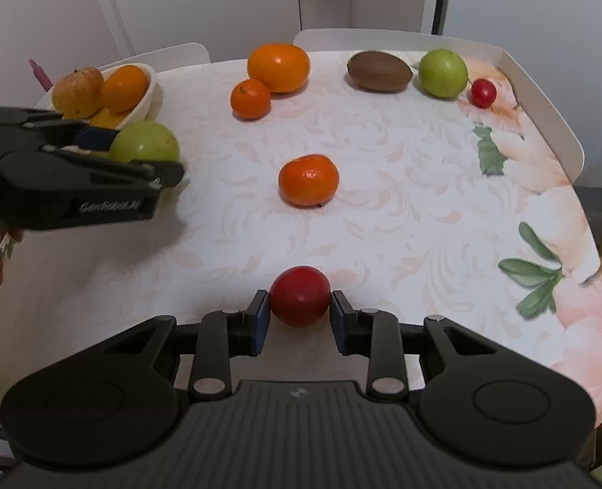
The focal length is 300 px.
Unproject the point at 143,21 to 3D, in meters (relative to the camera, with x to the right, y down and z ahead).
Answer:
(-0.654, -0.913, 0.877)

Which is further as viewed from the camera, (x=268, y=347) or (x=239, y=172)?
(x=239, y=172)

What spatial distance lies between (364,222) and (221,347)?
0.478 feet

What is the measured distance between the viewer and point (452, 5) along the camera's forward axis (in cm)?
27.9

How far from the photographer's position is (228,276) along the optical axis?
0.187 meters

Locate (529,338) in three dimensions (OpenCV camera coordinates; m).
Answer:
(0.149, 0.064, 0.152)

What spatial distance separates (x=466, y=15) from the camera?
28.9 centimetres

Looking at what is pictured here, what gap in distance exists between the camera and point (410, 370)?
0.476 ft

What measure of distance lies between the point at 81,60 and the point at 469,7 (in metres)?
1.232

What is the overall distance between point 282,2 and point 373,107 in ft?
3.289

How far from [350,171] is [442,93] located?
143 mm

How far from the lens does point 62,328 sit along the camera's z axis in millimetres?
171

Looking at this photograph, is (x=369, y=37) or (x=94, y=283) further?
(x=369, y=37)

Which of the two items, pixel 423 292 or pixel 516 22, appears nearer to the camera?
pixel 423 292

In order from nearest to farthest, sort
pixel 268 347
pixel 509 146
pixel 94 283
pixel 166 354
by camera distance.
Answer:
1. pixel 166 354
2. pixel 268 347
3. pixel 94 283
4. pixel 509 146

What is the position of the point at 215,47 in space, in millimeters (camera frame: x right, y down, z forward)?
(-360, -821, 1047)

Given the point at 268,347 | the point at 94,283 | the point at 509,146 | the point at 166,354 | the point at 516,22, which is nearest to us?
the point at 166,354

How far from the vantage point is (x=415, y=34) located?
0.895 ft

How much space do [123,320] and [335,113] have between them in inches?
9.48

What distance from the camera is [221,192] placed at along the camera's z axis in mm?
219

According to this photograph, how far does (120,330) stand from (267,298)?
0.116 meters

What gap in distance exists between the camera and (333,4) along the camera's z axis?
34.81 inches

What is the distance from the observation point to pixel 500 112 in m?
0.254
